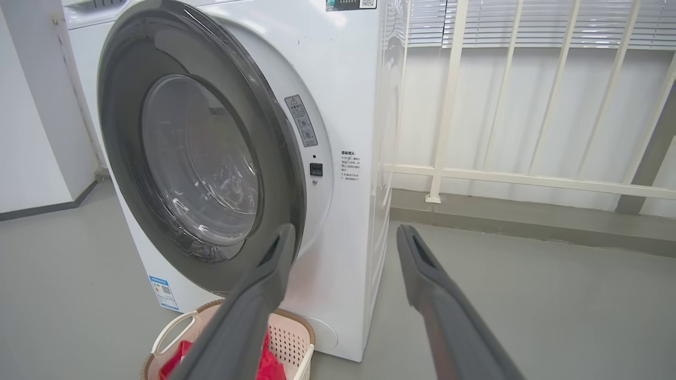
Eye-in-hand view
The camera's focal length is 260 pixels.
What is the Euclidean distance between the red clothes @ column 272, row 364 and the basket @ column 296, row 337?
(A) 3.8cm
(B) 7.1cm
(B) 7.1cm

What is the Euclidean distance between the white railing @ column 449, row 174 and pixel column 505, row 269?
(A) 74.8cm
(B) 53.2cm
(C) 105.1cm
(B) 53.2cm

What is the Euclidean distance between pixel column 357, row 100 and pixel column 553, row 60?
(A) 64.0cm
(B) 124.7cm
(B) 124.7cm

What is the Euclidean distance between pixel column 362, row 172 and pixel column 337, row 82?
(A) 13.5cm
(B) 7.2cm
(A) 13.5cm

